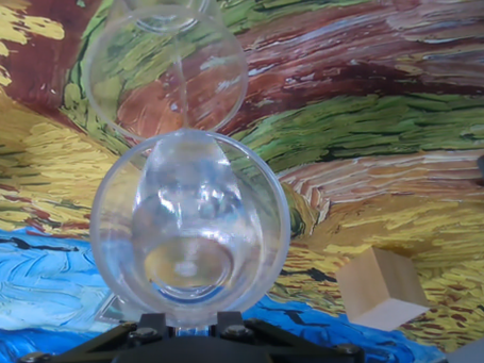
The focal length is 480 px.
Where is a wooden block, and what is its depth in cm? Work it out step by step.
Pixel: (380, 286)
Edge pixels: (366, 252), (394, 328)
Size in the image = sqrt((394 - 366)**2 + (328 - 252)**2) = 81 px
True size ~ 8.6 cm
Depth = focal length * true size / size in the image = 480 * 8.6 / 81 = 51.0 cm
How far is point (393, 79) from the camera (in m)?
0.342
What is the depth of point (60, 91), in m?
0.329
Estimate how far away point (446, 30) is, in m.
0.315
